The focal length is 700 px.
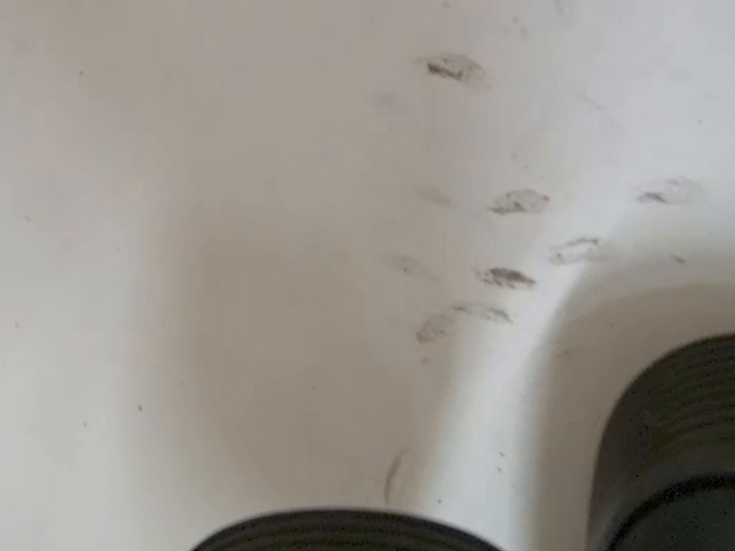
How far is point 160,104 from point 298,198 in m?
0.037

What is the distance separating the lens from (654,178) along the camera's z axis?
118 mm

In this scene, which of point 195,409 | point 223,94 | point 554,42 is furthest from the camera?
point 195,409

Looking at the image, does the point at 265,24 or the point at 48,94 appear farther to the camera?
the point at 48,94

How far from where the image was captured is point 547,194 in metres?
0.125

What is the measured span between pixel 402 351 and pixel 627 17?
0.069 metres

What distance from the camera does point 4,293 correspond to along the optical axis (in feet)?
0.585

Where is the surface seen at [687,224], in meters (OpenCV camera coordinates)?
(0.052, -0.008, 0.118)

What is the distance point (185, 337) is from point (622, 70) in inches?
4.12

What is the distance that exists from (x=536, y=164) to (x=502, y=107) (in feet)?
0.036

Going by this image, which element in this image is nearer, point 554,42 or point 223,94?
point 554,42

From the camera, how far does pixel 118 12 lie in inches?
5.84

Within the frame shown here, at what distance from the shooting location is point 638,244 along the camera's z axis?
122 mm

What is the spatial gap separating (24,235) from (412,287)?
102 millimetres

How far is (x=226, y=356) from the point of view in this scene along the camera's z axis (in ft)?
0.517

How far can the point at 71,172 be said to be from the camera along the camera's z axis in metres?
0.162

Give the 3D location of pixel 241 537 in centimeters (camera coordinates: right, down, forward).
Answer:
(-1.5, 2.9, 8.3)

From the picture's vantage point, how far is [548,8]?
11.9 centimetres

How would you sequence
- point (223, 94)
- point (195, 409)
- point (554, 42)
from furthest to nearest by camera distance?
point (195, 409), point (223, 94), point (554, 42)

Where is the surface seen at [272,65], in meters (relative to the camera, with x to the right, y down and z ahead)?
(-0.019, -0.039, 0.138)

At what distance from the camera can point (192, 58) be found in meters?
0.144

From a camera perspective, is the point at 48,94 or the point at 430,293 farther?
the point at 48,94

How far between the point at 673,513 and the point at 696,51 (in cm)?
6.6
